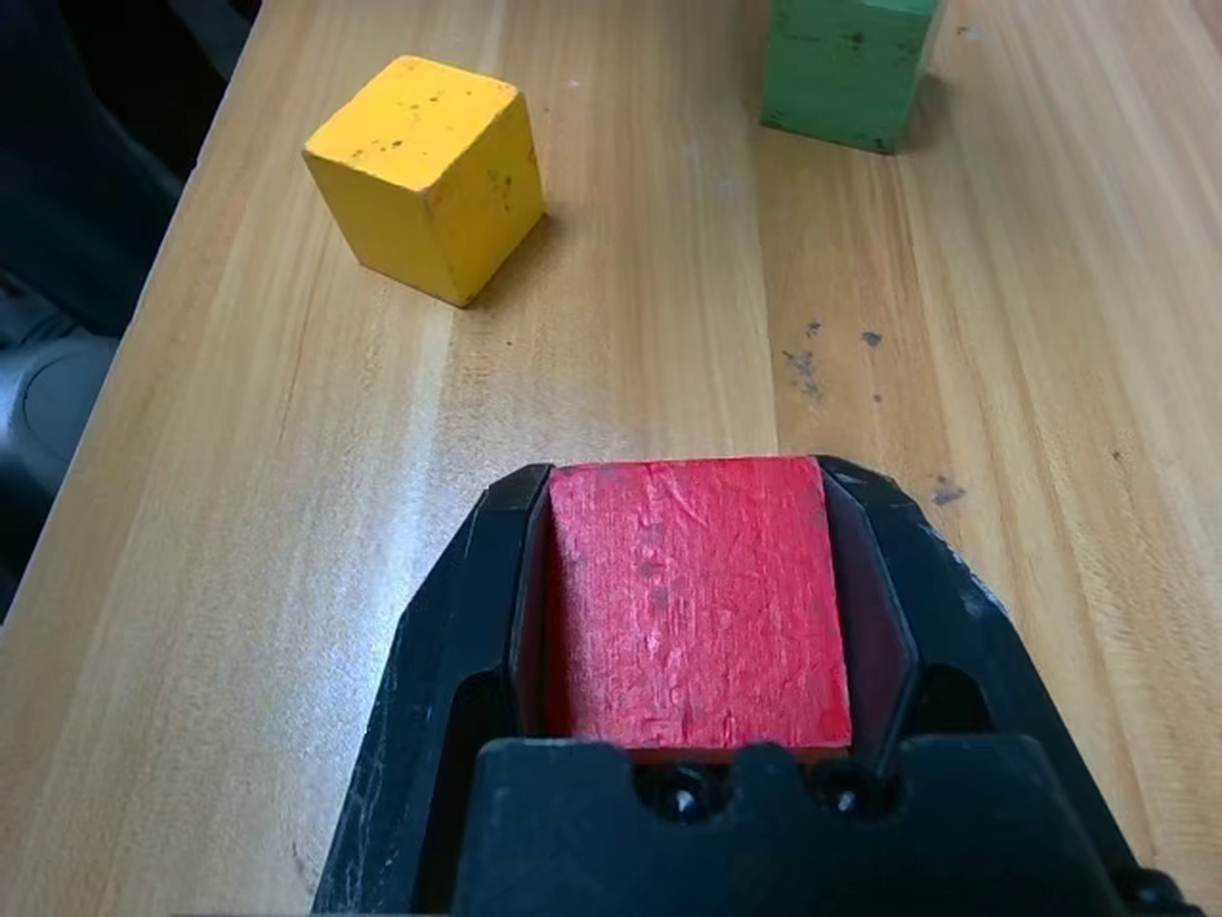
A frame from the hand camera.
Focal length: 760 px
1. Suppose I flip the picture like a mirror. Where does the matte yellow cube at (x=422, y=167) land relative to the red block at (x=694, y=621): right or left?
Right.
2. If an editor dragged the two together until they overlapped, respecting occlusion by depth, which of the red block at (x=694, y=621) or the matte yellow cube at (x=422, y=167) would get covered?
The matte yellow cube.
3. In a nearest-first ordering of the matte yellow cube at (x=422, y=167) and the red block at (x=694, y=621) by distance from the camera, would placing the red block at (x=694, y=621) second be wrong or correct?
Wrong.
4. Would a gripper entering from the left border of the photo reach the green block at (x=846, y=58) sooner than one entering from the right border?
No.
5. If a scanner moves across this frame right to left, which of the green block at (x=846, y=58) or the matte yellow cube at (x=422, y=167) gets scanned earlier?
The green block.
